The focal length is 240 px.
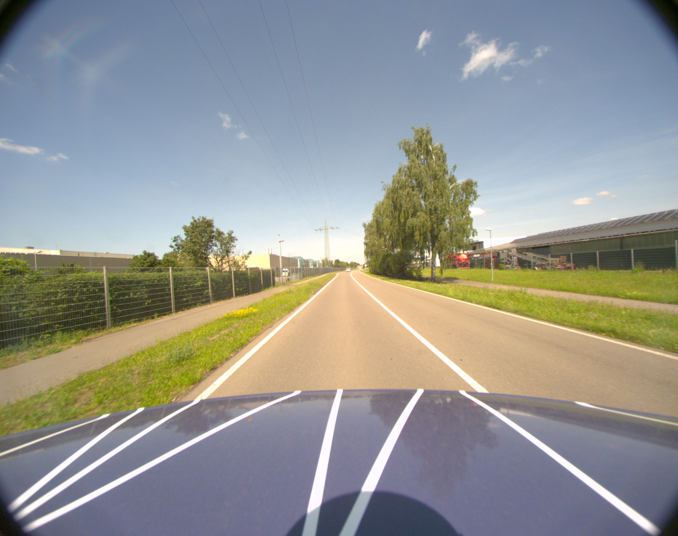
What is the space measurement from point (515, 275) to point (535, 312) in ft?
75.7

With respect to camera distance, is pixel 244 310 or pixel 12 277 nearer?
pixel 12 277

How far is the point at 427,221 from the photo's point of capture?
2074 centimetres

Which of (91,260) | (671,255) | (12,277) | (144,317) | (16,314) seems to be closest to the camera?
(16,314)

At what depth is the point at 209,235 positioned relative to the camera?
14397 millimetres

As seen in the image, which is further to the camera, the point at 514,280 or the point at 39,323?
the point at 514,280

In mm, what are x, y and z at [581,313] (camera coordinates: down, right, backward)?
(1201, 6824, -6746)

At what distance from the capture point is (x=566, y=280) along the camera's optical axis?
1925 centimetres

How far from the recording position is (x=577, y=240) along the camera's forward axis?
28.0 metres

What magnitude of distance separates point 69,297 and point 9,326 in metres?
1.24

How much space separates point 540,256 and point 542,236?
20898mm

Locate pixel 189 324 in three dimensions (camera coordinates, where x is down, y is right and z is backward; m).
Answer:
(1.86, -5.17, -8.17)

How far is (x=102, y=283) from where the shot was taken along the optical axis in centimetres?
771

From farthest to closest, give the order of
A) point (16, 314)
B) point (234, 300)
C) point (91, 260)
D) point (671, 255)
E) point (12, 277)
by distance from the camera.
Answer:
point (91, 260) > point (671, 255) > point (234, 300) > point (12, 277) > point (16, 314)

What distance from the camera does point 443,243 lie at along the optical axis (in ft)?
67.7

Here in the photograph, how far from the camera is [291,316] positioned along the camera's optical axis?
877 cm

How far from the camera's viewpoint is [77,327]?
23.0 ft

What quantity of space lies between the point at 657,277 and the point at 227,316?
2639 cm

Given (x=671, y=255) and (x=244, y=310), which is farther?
(x=671, y=255)

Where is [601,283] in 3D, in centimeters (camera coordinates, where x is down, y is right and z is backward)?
(84, 1799, -1640)

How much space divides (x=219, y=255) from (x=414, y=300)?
13073 mm

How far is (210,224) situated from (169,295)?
7029mm

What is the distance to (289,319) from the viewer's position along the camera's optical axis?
27.0 ft
